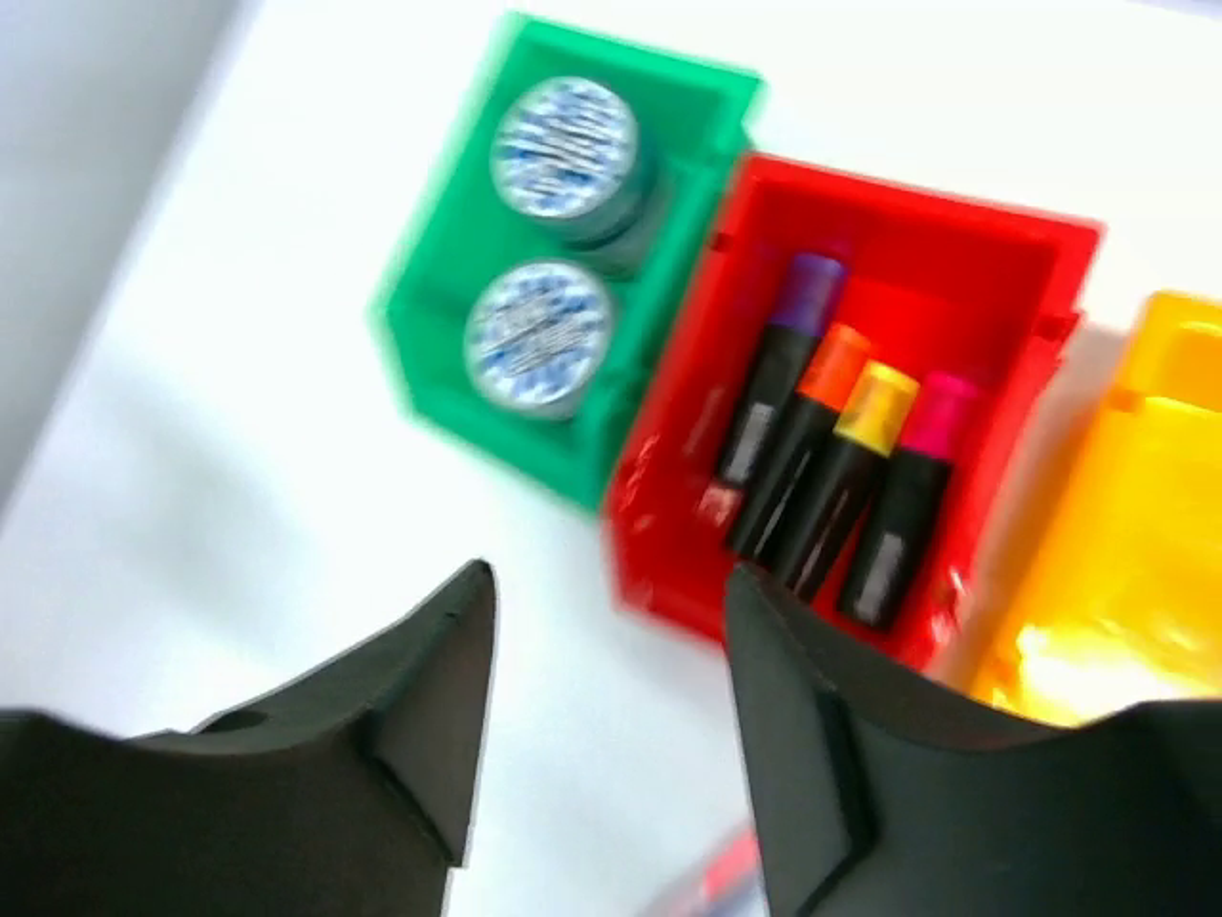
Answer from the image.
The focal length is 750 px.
1. Give your best guess for how wide the yellow cap at pixel (884, 392) is. Roughly is fine.
23 mm
2. How far into the scene is the yellow highlighter at pixel (821, 514), counting from the camera? Roughly is fine.
301 mm
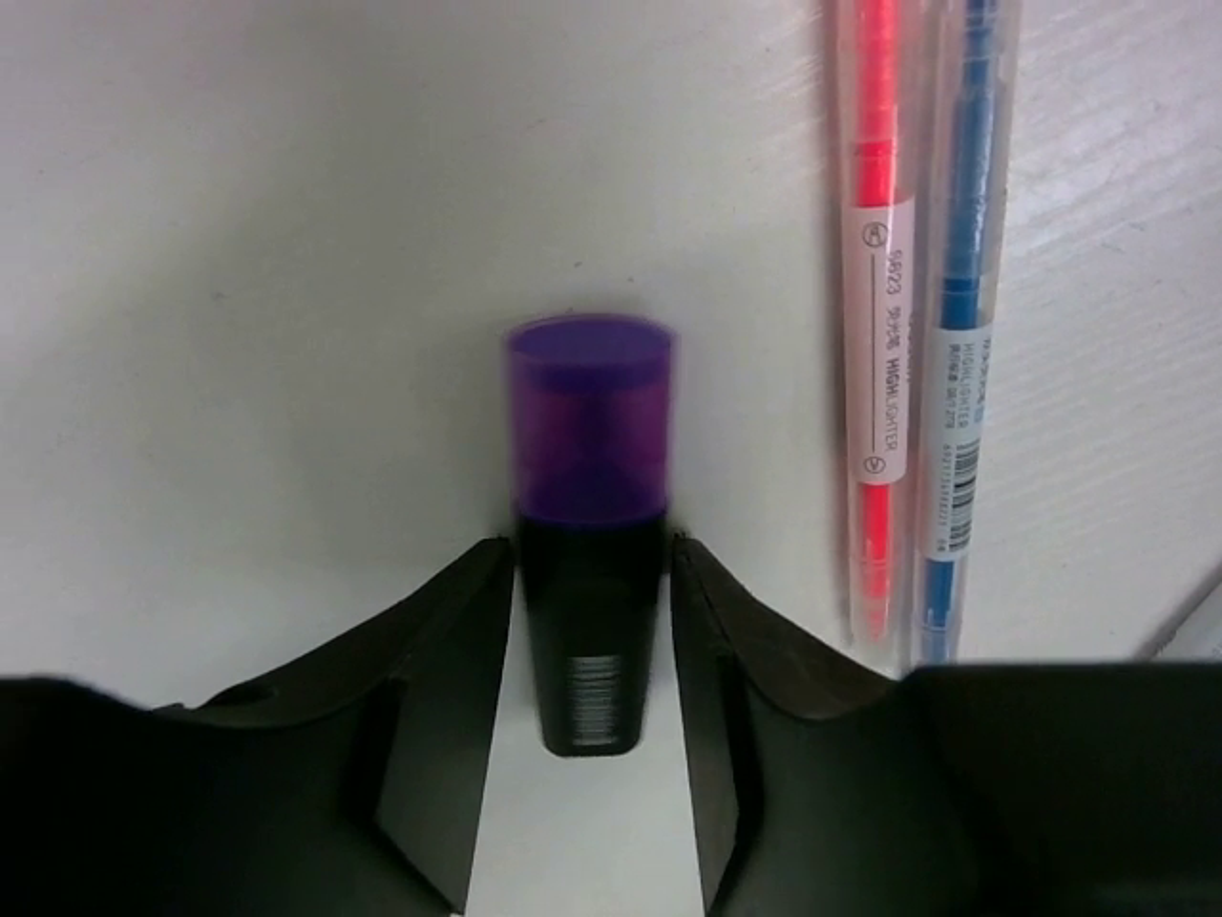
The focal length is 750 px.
3. Give your best guess for how wide the purple-capped highlighter at pixel (587, 373) is. Roughly is fine.
27 mm
4. How far into the scene is the blue pen at pixel (978, 37), counting from the camera? Roughly is fine.
98 mm
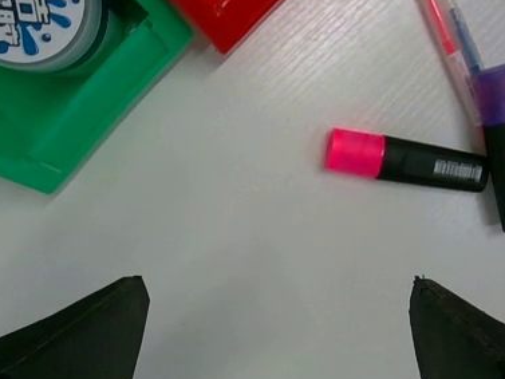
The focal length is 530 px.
5. Give your best guess for how wide the pink-capped highlighter at pixel (374, 157) is. Roughly is fine.
25 mm
6. How far into the scene is the pink-capped highlighter at pixel (374, 157), counting from the camera? Roughly is fine.
318 mm
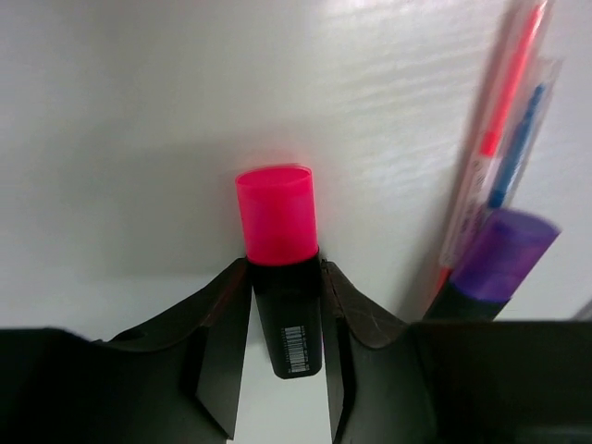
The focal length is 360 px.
7. Give your best guess for how wide the purple cap at pixel (512, 240) is. Roughly is fine.
23 mm
8. How far into the scene is the blue pen at pixel (511, 166), counting from the camera? Roughly is fine.
134 mm
